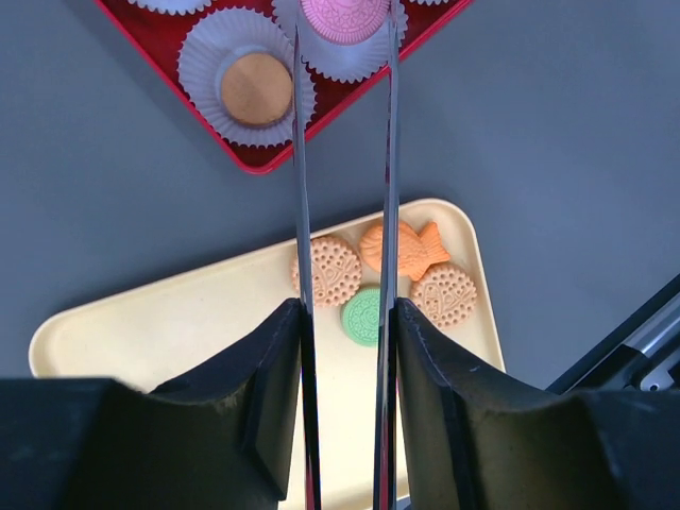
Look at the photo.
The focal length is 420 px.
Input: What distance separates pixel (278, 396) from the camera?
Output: 9.7 centimeters
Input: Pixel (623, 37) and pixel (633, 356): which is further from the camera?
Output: pixel (633, 356)
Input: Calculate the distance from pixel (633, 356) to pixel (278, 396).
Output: 35.0 centimeters
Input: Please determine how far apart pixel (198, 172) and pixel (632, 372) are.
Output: 37.1 centimeters
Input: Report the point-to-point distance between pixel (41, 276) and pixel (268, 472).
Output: 26.3 centimeters
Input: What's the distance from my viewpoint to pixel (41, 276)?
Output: 27.1 centimeters
